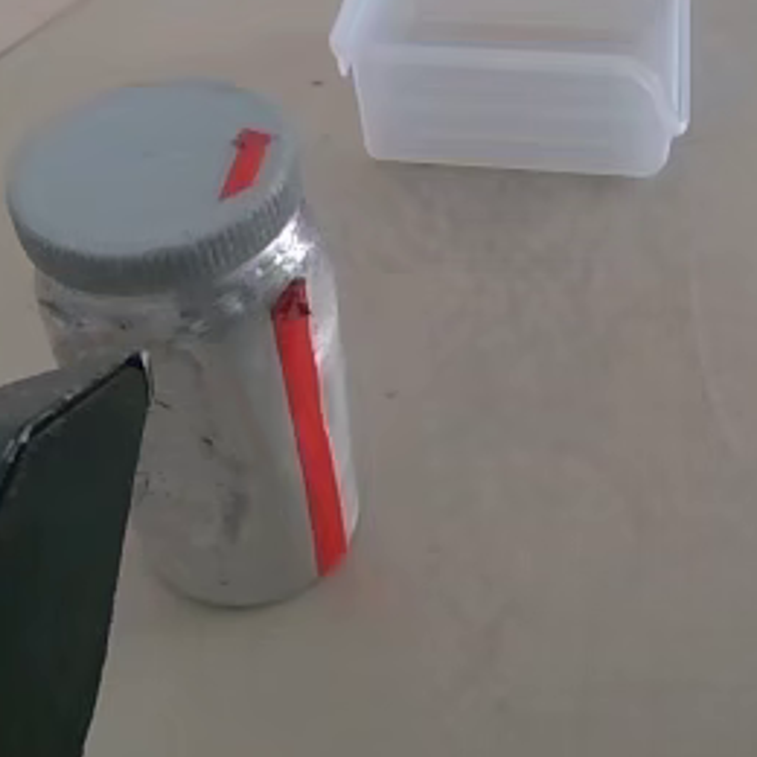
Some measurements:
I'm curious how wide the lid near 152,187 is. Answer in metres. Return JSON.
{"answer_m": 0.046}
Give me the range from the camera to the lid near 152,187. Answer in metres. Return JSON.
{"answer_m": 0.184}
